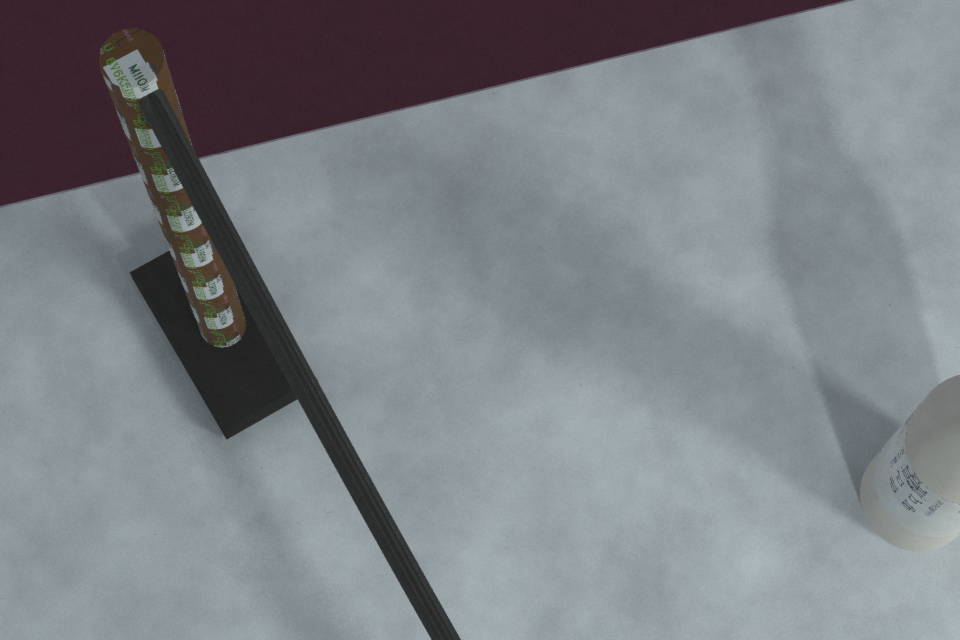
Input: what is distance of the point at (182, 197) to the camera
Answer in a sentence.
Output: The camera is 0.898 m from the point at (182, 197).
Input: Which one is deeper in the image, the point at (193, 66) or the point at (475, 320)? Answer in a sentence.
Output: That's the point at (193, 66).
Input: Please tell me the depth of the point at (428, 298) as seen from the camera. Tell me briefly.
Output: 1.137 m from the camera.
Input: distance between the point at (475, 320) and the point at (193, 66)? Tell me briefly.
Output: Best guess: 0.589 m.
